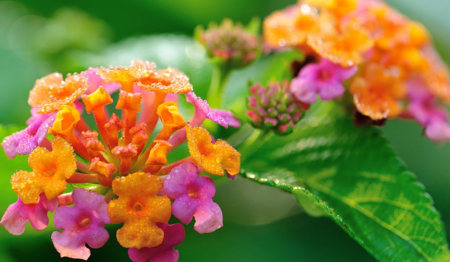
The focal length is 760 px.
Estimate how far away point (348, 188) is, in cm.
11.9
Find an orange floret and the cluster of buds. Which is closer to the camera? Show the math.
Orange floret: pixel (139, 210), depth ≈ 9.4 cm
Cluster of buds: pixel (229, 43), depth ≈ 12.8 cm
Comparison: 9.4 < 12.8
Closer: orange floret
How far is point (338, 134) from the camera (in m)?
0.13
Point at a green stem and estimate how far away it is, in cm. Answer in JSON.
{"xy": [217, 86], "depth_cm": 12.9}
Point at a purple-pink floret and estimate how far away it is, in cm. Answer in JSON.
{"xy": [193, 198], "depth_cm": 9.6}
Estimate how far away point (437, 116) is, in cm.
12.6
